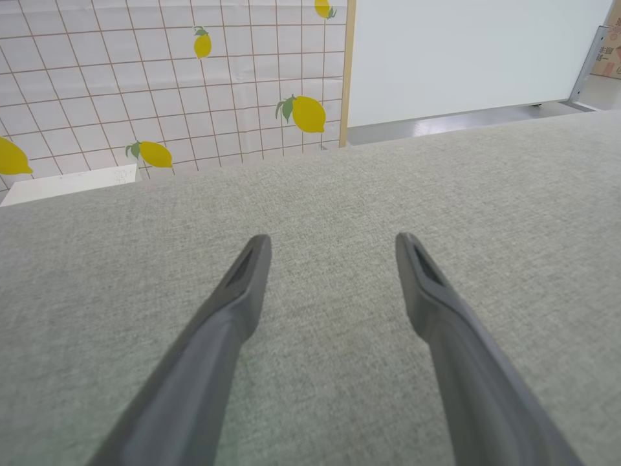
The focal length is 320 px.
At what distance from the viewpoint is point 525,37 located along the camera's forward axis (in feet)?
3.330

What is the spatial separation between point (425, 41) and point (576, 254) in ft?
3.244

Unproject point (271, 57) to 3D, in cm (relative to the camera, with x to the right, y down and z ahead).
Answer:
(-7.8, -34.9, 61.4)

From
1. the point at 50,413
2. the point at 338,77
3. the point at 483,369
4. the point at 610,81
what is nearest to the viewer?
the point at 483,369

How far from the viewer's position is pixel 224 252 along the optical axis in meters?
0.133

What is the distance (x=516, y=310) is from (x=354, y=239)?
0.066 m

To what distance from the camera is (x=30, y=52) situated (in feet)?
1.576

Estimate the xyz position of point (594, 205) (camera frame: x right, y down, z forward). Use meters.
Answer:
(0.158, -0.015, 0.165)

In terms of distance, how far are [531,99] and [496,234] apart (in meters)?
1.444

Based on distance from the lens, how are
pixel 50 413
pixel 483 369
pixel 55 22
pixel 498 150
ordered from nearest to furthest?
pixel 483 369
pixel 50 413
pixel 498 150
pixel 55 22

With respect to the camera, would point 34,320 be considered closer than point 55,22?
Yes

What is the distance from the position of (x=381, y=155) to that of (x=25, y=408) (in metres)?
0.222

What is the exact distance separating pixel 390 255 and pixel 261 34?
608 millimetres

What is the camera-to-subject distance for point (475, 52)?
0.982 metres

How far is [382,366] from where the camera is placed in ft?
0.282

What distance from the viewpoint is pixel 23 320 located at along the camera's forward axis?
0.105m

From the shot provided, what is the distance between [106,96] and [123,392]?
63.5cm

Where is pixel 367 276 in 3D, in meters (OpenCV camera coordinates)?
(0.022, 0.016, 0.120)

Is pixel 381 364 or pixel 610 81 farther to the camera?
pixel 610 81

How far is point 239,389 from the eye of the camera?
0.087 m

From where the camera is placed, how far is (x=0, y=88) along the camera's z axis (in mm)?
493

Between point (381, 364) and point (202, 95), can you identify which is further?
point (202, 95)

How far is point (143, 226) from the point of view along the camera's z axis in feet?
0.490
